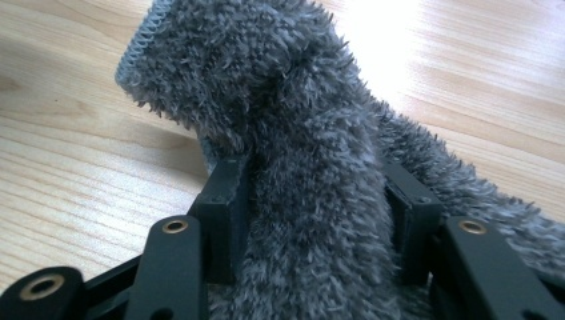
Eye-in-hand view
The grey fuzzy cloth near (300,134) — depth?
(A) 39 cm
(B) 82 cm
(C) 8 cm
(D) 18 cm
Answer: C
I wonder if the spot at (533,39) is further away from the camera than the spot at (277,46).
(A) No
(B) Yes
Answer: B
Is the spot at (353,266) less than 3 cm out from the lens?
(A) Yes
(B) No
Answer: B
Which is nearer to the camera, would you say: the spot at (243,235) or the spot at (97,190)?
(A) the spot at (97,190)
(B) the spot at (243,235)
Answer: B
